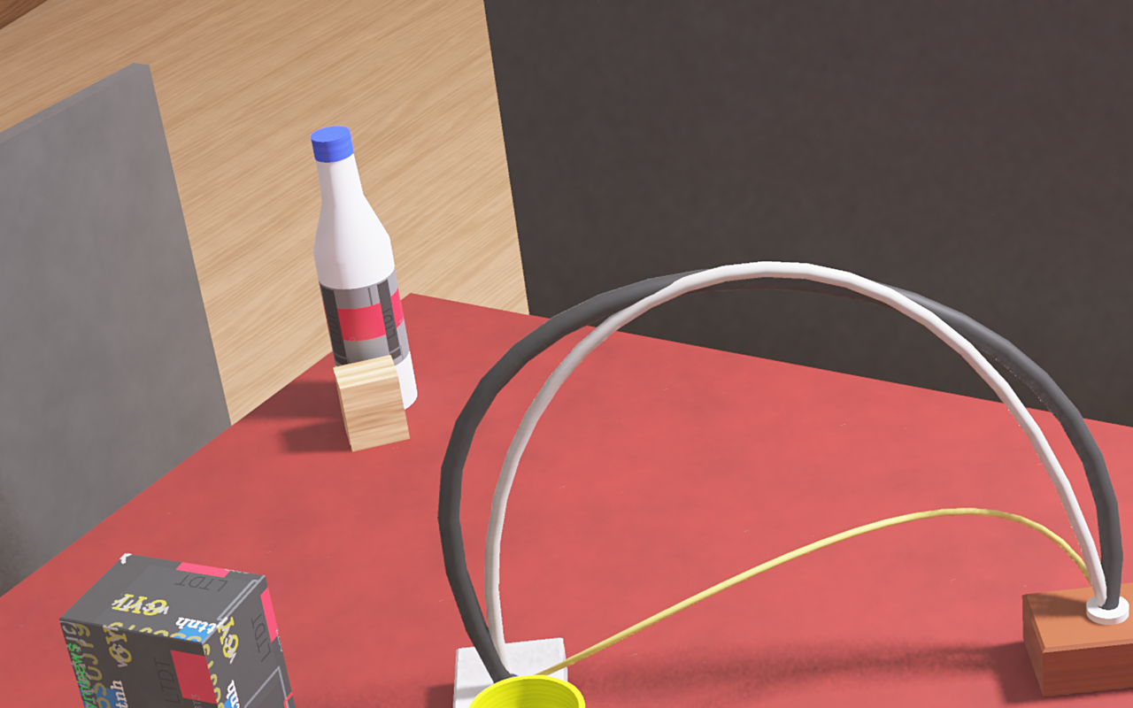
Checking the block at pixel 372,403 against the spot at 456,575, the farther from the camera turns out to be the block at pixel 372,403.
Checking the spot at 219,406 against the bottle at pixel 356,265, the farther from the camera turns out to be the spot at 219,406.
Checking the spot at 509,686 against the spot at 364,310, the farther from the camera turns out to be the spot at 364,310.
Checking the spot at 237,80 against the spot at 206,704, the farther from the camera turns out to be the spot at 237,80.
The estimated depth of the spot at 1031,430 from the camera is 4.0 ft.
